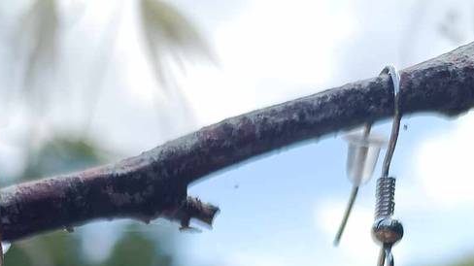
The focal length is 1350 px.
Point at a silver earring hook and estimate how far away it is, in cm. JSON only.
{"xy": [368, 152], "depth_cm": 13.7}
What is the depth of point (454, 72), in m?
0.115
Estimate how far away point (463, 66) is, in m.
0.115
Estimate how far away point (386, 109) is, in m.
0.114
